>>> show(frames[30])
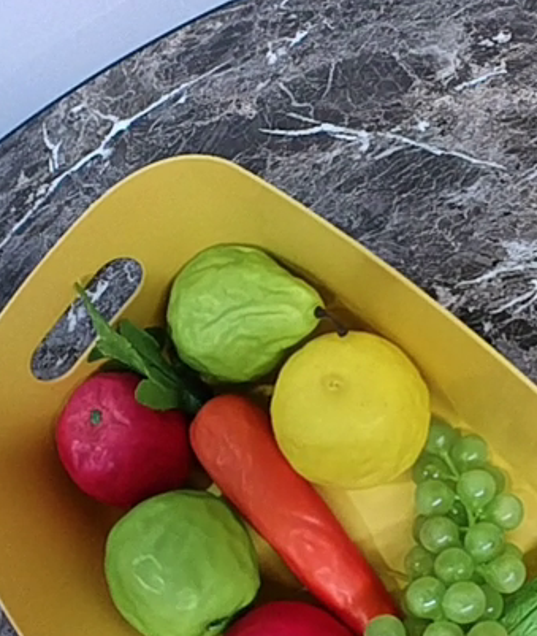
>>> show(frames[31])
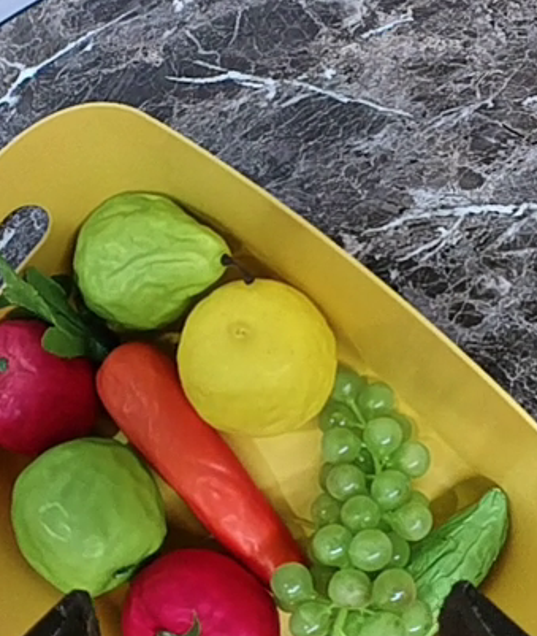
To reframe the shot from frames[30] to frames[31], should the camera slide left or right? right
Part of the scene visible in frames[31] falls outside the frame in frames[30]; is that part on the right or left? right
